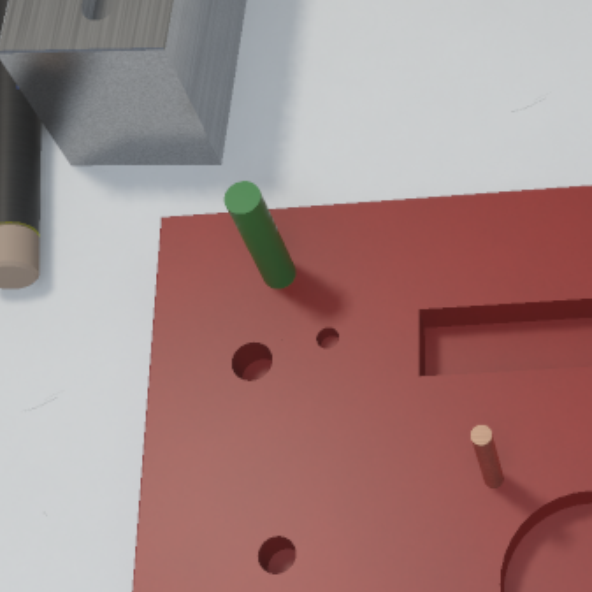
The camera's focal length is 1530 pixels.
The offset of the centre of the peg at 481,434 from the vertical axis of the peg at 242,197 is 8 cm.
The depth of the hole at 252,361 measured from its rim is 1 cm.
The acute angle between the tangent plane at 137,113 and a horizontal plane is 90 degrees.
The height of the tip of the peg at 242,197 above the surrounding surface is 4 cm.
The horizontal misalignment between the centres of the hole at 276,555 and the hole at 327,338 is 6 cm.
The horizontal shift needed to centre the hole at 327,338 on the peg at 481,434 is 6 cm.
